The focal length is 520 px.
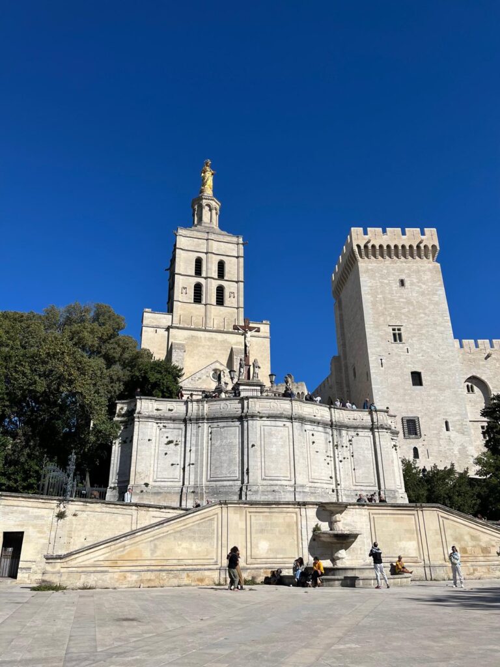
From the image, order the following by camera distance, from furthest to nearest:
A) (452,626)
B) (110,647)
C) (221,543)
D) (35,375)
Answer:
(35,375)
(221,543)
(452,626)
(110,647)

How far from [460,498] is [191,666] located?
35.1 m

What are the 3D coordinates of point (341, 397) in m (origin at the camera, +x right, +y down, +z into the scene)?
(9.68, 6.78, 54.88)

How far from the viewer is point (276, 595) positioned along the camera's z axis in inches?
591

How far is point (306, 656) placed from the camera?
656 cm

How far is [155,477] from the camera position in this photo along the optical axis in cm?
2866

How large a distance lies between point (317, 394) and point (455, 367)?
19.2m

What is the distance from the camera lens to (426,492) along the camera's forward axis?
119 feet

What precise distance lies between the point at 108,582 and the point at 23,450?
1363cm

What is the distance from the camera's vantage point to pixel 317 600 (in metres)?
13.4

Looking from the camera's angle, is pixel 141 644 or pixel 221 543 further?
pixel 221 543

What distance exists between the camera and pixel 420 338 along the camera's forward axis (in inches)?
1966

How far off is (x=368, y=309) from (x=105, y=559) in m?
39.5

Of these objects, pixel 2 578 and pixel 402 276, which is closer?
pixel 2 578

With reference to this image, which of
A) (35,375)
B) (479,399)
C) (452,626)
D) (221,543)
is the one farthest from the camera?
(479,399)

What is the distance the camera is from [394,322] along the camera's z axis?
50.7 m

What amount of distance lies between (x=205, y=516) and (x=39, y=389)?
42.8 ft

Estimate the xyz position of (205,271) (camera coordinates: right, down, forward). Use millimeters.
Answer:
(-5277, -7357, 61375)

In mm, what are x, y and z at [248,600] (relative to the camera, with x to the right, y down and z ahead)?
(-42, 6959, 13539)

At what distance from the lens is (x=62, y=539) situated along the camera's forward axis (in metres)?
20.0

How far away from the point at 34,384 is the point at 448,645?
25.0 meters

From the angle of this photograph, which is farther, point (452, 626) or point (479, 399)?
point (479, 399)

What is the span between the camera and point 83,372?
1137 inches
